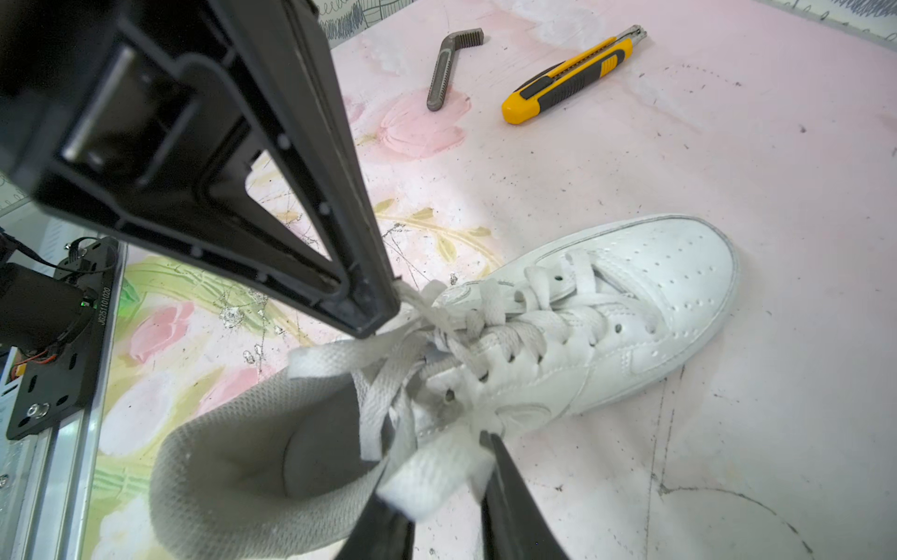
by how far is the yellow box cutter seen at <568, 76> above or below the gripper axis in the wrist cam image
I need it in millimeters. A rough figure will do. 111 mm up
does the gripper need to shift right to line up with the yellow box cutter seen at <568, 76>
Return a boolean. True
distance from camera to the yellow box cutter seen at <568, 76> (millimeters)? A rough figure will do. 294 mm
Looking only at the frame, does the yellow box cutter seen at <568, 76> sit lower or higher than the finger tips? Higher
